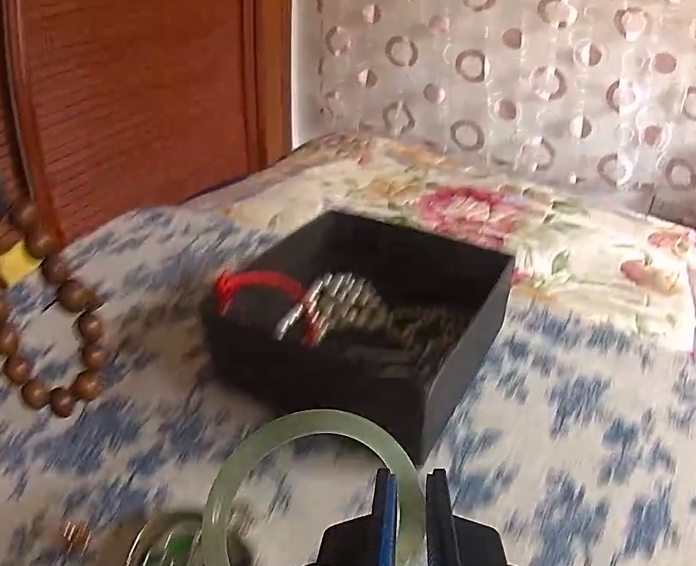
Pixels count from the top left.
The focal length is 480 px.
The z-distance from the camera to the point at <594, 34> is 155.0 centimetres.
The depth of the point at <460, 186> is 127.7 centimetres.
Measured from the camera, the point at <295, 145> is 245.9 centimetres away.
